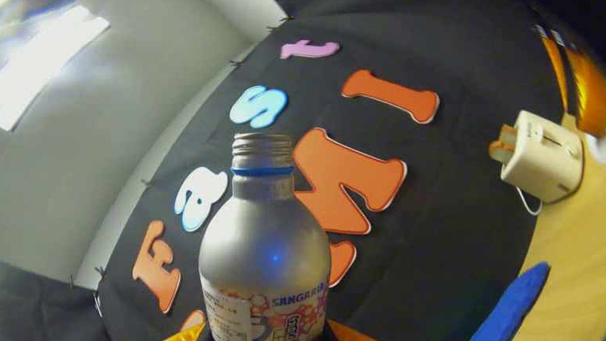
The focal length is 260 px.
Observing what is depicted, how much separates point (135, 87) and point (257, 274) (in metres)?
1.432

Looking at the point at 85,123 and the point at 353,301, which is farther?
the point at 85,123

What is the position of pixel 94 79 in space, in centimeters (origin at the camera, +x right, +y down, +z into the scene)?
(-98.7, -60.2, 86.8)

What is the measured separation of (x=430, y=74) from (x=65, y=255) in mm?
1920

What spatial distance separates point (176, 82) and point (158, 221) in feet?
3.180

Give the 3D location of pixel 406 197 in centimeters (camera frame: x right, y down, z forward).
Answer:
(22.9, 5.8, 52.3)

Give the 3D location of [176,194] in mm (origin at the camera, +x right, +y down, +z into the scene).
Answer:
(-434, 85, 790)

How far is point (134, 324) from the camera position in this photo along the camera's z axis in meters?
0.550

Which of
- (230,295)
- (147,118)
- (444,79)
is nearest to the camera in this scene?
(230,295)

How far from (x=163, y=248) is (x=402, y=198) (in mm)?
708

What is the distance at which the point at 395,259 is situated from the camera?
459mm

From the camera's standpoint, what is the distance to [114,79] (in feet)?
3.166

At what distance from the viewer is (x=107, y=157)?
3.467 ft

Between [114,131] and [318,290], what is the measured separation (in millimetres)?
1417

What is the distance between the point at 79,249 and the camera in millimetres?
975

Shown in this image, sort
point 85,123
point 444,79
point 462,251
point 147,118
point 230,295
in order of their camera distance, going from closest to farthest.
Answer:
point 230,295 < point 462,251 < point 444,79 < point 85,123 < point 147,118

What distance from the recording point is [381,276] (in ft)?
1.472

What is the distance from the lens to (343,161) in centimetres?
60.9

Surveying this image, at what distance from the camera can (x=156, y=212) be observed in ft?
2.554

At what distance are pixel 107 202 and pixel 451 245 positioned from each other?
1.551 meters

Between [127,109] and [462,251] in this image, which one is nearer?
[462,251]

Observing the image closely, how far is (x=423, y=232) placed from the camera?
474 mm

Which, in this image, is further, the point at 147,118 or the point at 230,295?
the point at 147,118
